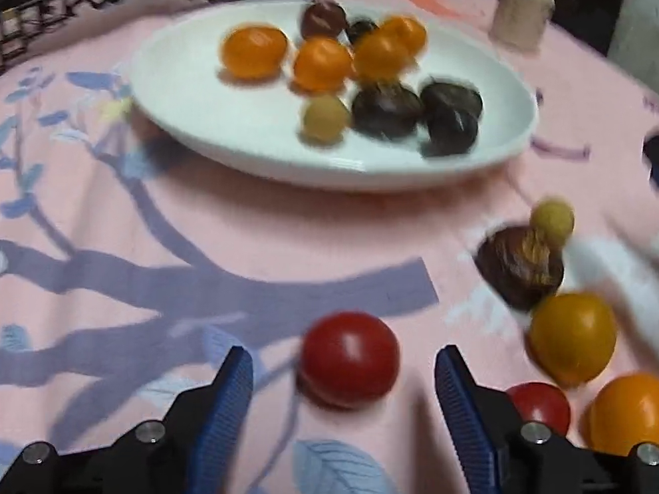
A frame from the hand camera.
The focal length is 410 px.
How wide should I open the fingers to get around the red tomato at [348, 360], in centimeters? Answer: The red tomato at [348, 360]: about 3.0 centimeters.
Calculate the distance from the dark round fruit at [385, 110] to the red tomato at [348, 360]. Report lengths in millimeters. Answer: Straight line: 141 millimeters.
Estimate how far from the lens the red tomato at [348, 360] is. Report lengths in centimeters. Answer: It's 11.4 centimeters away.
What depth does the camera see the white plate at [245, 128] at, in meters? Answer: 0.213 meters, roughly.
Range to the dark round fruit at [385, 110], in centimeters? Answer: It's 20.6 centimeters away.
